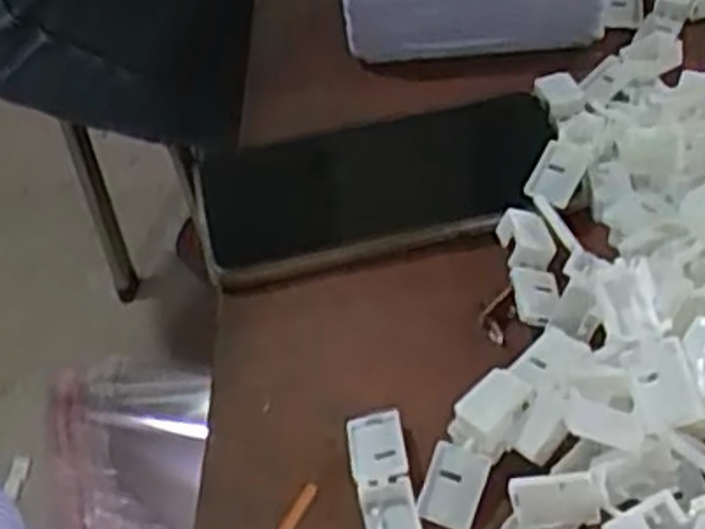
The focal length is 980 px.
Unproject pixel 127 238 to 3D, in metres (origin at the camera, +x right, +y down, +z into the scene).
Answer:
(-0.342, -0.040, 1.508)

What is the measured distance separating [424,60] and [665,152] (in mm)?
155

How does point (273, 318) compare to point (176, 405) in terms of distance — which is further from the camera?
point (176, 405)

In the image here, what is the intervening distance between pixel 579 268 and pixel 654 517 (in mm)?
113

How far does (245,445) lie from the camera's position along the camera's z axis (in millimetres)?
363

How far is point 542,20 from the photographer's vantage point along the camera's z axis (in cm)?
49.8

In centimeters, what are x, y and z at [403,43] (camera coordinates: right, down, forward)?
(2.7, -11.7, 51.8)

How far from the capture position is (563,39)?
1.685 ft

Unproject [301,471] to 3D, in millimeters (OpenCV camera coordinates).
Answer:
(-18, 74, 349)

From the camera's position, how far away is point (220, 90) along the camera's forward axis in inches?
34.82

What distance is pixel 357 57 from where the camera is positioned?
51.7cm

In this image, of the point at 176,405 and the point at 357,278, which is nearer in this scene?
the point at 357,278

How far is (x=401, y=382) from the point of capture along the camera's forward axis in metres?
0.377

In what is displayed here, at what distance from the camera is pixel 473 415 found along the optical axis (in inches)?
13.22

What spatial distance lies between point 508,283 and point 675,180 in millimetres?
90

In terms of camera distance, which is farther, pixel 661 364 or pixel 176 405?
pixel 176 405

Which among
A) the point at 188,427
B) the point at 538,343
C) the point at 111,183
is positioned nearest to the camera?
the point at 538,343

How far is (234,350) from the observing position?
39.6 centimetres

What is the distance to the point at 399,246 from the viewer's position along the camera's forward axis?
41.7cm

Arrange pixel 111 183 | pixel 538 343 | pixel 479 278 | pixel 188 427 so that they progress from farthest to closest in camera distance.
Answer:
1. pixel 111 183
2. pixel 188 427
3. pixel 479 278
4. pixel 538 343

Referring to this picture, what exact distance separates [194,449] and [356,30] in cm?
47.2

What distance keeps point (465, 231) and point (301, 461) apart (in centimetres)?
12.9

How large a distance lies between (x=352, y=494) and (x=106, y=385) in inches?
23.10
